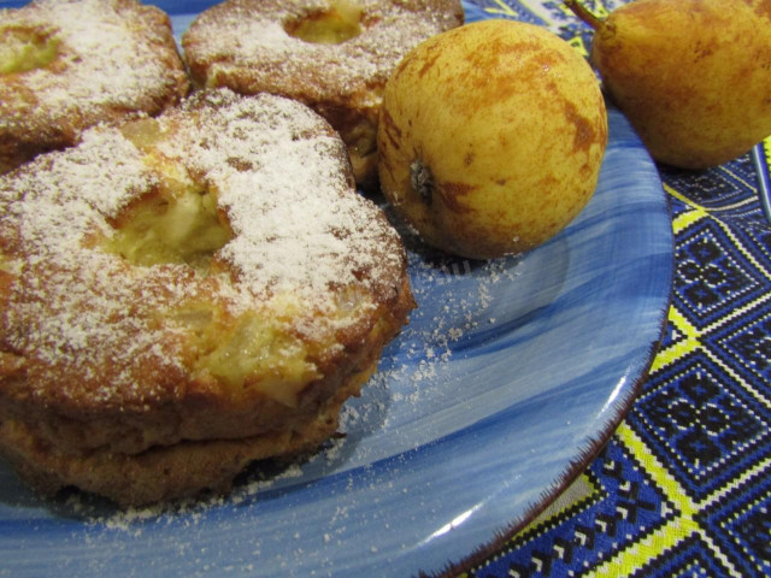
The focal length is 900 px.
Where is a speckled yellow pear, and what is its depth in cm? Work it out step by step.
Position in the image: (490, 139)
Edges: (435, 245), (546, 30)
Apparent span = √((546 - 435)² + (245 - 30)²) = 242 px
Actual span ≈ 6.5 cm
Distance = focal length · actual span / apparent span = 900 · 6.5 / 242 = 24.2 cm
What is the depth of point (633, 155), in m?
0.29
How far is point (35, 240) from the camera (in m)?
0.21
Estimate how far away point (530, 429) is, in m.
0.21
